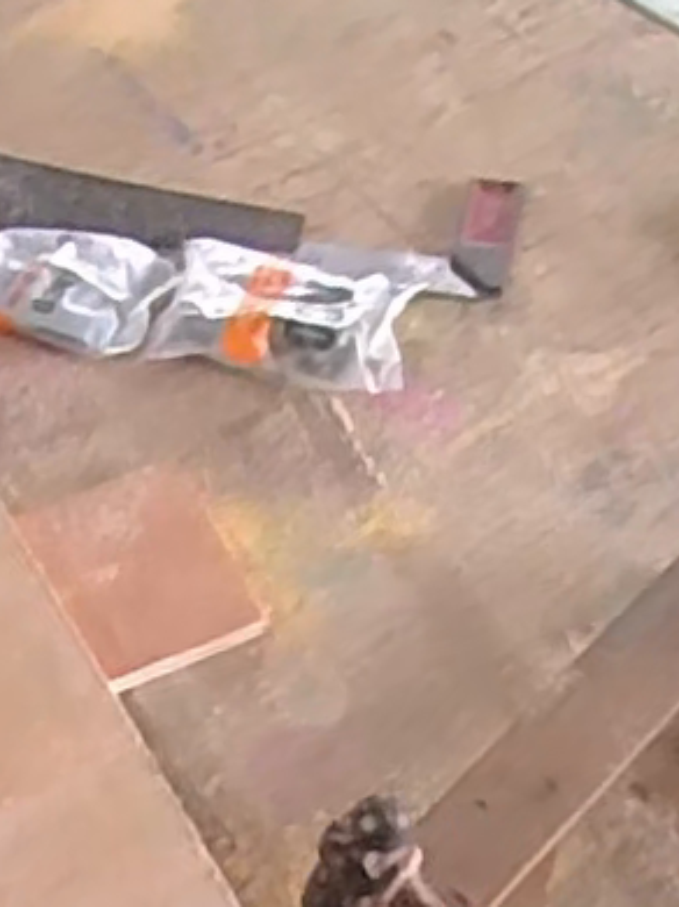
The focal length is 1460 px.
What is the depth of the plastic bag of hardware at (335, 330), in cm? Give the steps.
Edge pixels: (180, 268), (477, 297)
Actual size ≈ 19.9 cm
Size in pixels = √((477 - 180)² + (297 - 268)²) = 298 px
Distance = focal length × actual size / size in pixels = 1460 × 19.9 / 298 = 97.5 cm
